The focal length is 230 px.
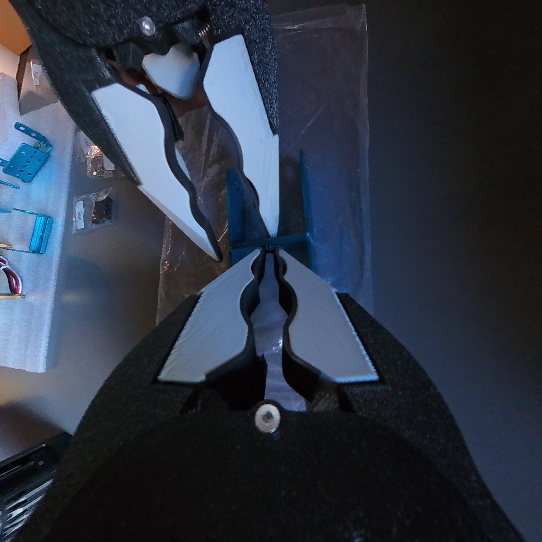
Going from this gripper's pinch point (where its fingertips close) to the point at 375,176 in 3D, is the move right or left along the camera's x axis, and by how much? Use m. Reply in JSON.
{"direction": "right", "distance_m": 0.072}

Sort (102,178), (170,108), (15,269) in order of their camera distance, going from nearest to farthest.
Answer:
(170,108) < (102,178) < (15,269)

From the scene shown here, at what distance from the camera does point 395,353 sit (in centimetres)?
7.1

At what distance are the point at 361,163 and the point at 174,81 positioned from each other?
12.5 cm

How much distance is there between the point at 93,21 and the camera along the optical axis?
87 mm

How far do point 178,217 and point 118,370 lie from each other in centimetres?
8.9

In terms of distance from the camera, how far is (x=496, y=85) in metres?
0.140

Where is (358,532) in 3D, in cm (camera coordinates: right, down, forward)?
(1.4, 4.3, 3.7)

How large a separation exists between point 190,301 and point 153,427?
47mm

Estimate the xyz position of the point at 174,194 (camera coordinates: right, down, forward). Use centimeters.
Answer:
(-5.3, -4.2, 12.5)

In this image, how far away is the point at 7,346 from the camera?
0.255 metres

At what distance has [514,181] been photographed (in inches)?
5.23

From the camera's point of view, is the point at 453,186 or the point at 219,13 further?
the point at 453,186

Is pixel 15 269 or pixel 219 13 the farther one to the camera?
pixel 15 269

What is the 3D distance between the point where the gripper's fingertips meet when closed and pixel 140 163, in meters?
0.086

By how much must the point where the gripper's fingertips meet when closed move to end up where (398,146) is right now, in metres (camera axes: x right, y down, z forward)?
(0.087, -0.070, 0.002)

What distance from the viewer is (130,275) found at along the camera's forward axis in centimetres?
21.6

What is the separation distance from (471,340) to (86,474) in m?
0.175

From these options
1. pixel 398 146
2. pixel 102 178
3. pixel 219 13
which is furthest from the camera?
pixel 102 178

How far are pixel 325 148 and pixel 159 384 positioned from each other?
0.584ft

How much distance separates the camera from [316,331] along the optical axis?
0.256 ft

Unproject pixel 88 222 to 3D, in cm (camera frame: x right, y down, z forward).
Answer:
(-19.2, -5.1, 24.0)

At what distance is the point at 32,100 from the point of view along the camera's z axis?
300mm

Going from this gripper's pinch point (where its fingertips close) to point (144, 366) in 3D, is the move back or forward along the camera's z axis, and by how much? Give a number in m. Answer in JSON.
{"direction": "back", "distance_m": 0.086}

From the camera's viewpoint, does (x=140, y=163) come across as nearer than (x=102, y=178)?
Yes

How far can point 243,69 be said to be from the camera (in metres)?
0.104

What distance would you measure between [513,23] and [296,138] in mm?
144
